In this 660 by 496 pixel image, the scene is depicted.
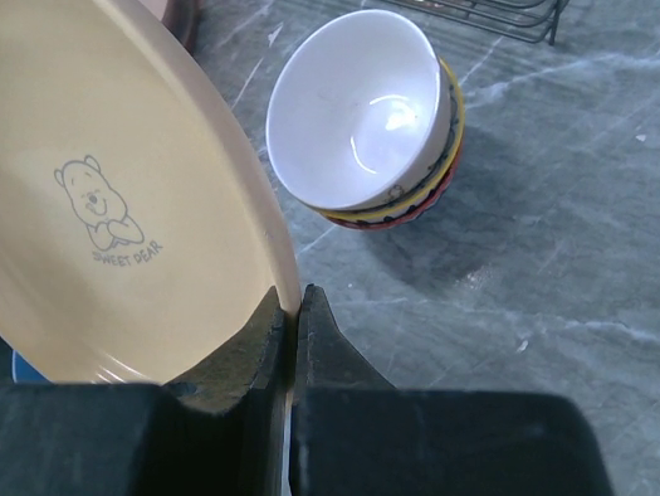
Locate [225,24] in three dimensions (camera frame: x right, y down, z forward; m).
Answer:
(-0.112, -0.240, 0.521)

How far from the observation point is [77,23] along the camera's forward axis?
5.11 inches

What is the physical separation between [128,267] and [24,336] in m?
0.08

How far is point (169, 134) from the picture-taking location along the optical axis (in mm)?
138

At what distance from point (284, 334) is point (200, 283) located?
0.07 m

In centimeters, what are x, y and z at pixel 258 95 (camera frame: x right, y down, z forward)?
(-7.0, -14.9, 47.5)

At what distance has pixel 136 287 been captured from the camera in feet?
0.63

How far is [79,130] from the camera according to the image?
15.8 centimetres

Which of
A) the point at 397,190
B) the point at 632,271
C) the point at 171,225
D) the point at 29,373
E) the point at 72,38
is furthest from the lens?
the point at 29,373

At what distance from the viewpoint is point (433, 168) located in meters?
0.29

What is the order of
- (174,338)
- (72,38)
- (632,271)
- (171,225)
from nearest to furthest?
(72,38), (171,225), (174,338), (632,271)

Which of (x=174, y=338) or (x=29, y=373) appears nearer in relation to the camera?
(x=174, y=338)

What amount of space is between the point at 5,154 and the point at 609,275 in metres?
0.33

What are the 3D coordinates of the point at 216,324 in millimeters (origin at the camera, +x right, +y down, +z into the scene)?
(-40, 27, 176)

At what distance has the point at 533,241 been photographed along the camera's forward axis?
33.2cm

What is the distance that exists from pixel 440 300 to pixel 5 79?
28.2 cm

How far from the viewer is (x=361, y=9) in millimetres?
444

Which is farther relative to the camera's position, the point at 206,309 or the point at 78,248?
the point at 78,248

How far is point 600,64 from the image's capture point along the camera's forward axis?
34.1cm

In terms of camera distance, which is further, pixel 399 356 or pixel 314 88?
pixel 399 356

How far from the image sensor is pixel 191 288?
17.5cm

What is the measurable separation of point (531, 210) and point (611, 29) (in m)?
0.14

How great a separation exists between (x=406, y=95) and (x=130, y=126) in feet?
0.67
